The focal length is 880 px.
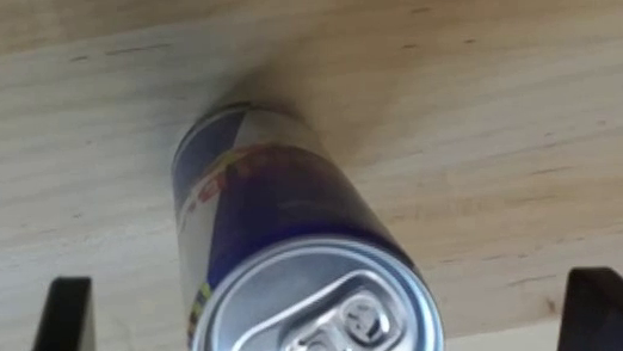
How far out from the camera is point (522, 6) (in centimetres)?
29.2

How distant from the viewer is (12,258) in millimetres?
283

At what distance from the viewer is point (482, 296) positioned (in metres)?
0.318

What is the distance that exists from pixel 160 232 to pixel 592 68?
5.85 inches

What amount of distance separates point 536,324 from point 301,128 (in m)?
0.121

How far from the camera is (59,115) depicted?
0.898 feet

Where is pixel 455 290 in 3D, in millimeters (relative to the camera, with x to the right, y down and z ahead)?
(49, 40, 315)

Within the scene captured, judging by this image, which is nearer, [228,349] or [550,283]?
[228,349]

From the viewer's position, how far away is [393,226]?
0.305 meters

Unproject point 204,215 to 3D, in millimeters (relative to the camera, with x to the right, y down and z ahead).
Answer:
(-26, 10, 209)

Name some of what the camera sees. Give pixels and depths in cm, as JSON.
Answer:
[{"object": "can", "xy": [269, 203], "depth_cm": 19.1}]

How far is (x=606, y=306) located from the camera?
0.154m

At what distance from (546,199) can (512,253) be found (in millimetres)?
21

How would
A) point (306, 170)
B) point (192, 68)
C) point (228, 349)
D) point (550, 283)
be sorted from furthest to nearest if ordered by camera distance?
1. point (550, 283)
2. point (192, 68)
3. point (306, 170)
4. point (228, 349)

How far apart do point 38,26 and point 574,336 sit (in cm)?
18.1

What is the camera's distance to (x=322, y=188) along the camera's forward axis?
0.665 feet

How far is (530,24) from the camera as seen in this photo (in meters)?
0.294

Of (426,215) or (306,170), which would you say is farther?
(426,215)
